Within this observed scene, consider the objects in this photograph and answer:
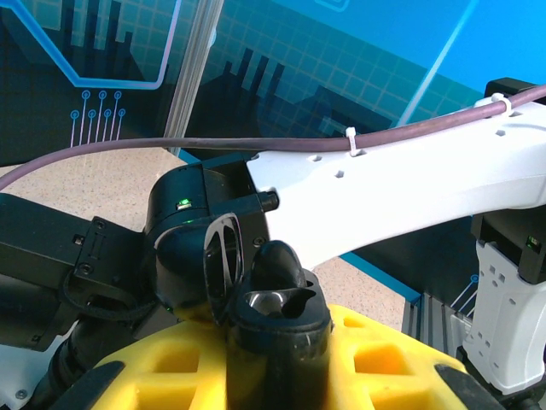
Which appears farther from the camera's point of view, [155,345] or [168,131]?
[168,131]

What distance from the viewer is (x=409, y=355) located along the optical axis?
0.066m

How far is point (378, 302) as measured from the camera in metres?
0.635

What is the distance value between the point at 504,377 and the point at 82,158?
2.480 ft

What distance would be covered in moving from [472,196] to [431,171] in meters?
0.034

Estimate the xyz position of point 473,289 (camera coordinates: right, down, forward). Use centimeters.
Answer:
(42.3, 18.0, 69.3)

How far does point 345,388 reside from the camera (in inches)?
2.28

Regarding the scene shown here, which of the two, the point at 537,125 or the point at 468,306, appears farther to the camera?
the point at 468,306

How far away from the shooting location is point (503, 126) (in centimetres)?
18.1

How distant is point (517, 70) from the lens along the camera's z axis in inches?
22.49

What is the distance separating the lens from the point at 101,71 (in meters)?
0.625

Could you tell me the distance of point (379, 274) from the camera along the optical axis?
75.2 centimetres

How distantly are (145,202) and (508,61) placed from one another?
69.7 cm

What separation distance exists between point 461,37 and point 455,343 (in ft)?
1.847

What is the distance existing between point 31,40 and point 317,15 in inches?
20.22

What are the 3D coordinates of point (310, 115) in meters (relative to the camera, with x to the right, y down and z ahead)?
(0.085, -0.199, 0.744)

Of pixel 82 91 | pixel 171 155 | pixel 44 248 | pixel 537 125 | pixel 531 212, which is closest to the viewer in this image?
pixel 44 248

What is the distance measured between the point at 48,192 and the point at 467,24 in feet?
2.549

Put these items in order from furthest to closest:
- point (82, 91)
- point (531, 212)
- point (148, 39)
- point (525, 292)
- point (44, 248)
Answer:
point (148, 39)
point (82, 91)
point (525, 292)
point (531, 212)
point (44, 248)

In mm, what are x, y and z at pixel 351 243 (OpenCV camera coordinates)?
(43, 21, 182)

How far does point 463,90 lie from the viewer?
0.611 meters

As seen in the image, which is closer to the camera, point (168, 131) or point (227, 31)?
point (227, 31)

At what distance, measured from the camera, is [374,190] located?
171 millimetres
